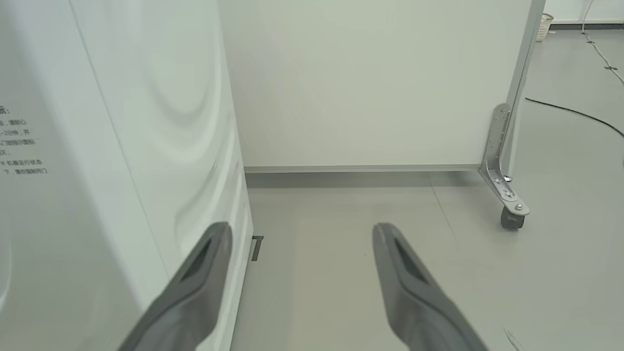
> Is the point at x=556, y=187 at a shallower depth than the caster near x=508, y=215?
no
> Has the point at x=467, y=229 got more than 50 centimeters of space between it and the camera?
yes
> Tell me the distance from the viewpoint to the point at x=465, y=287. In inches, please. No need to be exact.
27 inches
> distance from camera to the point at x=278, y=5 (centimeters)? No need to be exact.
77 centimeters
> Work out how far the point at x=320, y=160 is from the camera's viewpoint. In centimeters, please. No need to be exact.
93 centimeters
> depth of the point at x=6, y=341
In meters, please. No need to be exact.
0.30 meters
